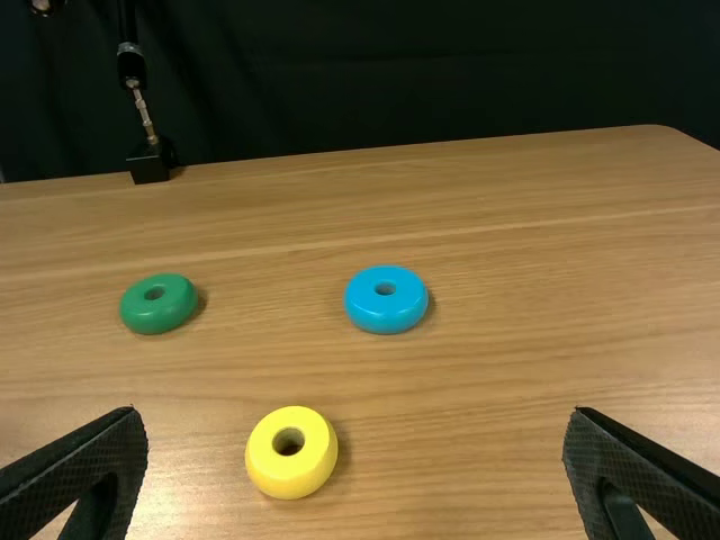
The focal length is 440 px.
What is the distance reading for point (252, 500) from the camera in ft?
0.744

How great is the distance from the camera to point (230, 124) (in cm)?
69.6

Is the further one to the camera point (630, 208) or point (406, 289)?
point (630, 208)

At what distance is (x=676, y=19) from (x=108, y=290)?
79.6cm

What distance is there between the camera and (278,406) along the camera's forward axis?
0.896 ft

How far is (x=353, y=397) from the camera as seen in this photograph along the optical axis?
0.275m

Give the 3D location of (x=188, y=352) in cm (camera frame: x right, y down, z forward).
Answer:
(-11.9, 5.9, 31.5)

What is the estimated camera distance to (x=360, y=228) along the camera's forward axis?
436mm

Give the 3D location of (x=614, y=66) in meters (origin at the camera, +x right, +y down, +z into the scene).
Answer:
(0.388, -0.304, 0.639)

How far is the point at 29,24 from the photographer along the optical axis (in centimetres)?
59.9

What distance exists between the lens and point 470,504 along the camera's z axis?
0.217 meters

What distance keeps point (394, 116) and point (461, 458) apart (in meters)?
0.565

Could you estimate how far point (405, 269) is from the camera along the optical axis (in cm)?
34.3

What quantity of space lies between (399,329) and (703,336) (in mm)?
206

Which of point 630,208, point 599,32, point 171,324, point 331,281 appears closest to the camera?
point 171,324

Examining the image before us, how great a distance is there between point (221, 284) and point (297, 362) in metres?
0.121

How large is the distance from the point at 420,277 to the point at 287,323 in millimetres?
116

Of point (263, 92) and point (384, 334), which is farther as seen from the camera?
point (263, 92)

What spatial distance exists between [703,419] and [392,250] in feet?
0.817

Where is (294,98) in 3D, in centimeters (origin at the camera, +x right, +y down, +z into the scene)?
(-9.0, -26.8, 67.2)

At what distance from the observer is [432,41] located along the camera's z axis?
62.5 cm

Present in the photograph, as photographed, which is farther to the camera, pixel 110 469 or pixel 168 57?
pixel 168 57

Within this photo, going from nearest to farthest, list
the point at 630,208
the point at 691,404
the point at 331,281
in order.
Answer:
the point at 691,404
the point at 331,281
the point at 630,208
